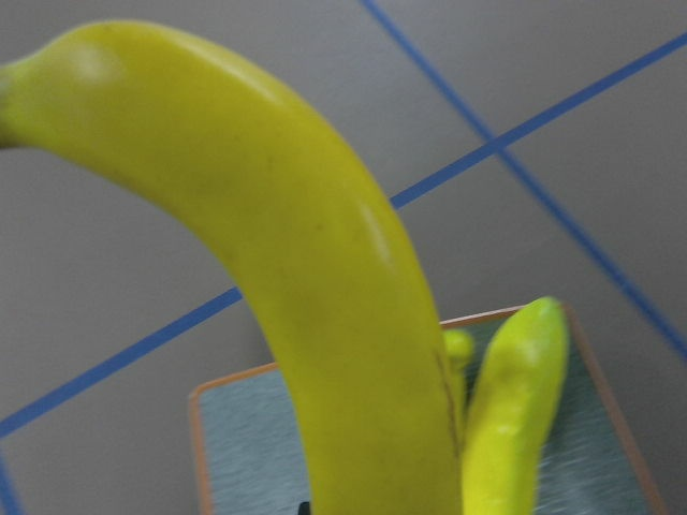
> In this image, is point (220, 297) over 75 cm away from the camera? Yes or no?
no
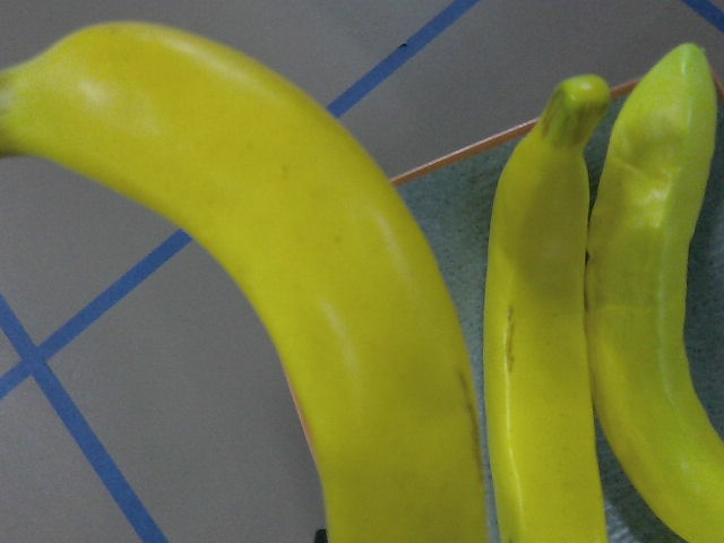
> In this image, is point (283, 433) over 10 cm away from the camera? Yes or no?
yes
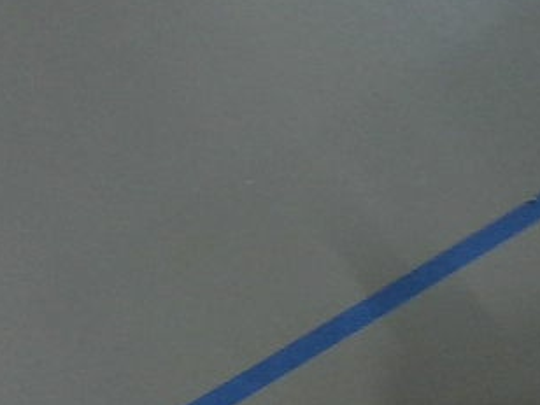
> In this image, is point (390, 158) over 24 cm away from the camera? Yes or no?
yes
